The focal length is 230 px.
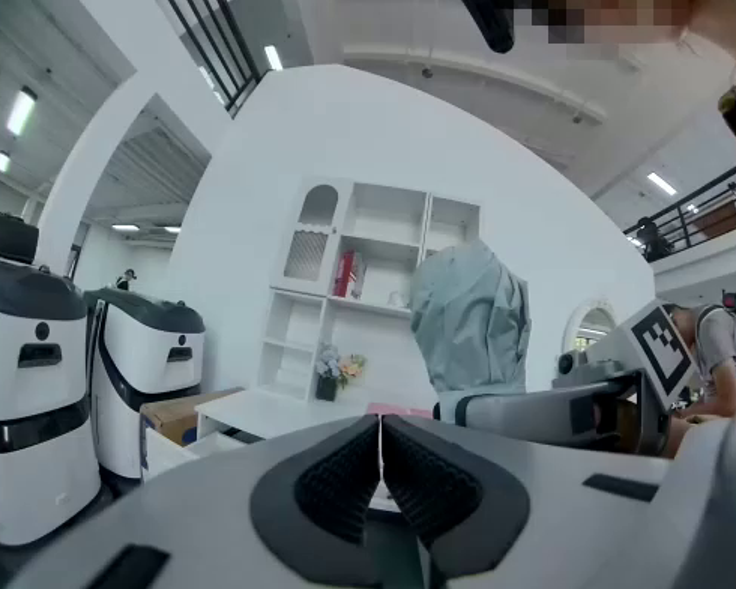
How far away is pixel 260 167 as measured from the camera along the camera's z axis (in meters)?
1.53

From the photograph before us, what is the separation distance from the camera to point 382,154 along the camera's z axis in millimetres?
1469

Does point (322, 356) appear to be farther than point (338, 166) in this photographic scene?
No

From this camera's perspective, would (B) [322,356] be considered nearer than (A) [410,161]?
Yes

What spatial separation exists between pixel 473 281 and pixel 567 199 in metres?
2.03

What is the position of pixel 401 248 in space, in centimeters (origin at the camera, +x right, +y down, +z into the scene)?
(16.7, -22.9, 110.5)

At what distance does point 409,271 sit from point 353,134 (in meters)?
1.17

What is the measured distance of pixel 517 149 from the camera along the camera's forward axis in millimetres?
1444

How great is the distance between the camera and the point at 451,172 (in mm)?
1410

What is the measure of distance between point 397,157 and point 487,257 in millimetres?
1617

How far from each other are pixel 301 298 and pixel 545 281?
1476 millimetres

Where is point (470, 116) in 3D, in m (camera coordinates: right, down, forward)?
(0.845, -1.507, 1.532)

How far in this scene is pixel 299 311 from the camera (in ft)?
4.17

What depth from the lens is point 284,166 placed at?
1.51 m

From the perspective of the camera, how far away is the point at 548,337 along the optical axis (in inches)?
45.33

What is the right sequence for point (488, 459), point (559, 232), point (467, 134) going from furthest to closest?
point (467, 134)
point (559, 232)
point (488, 459)

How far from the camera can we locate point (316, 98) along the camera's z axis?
166.8 cm

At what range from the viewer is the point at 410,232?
4.338ft

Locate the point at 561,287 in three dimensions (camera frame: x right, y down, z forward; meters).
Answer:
(1.258, -0.058, 1.207)

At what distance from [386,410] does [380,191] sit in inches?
44.80

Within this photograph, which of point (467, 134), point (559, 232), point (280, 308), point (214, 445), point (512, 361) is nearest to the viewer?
point (512, 361)

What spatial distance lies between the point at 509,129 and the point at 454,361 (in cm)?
239.5
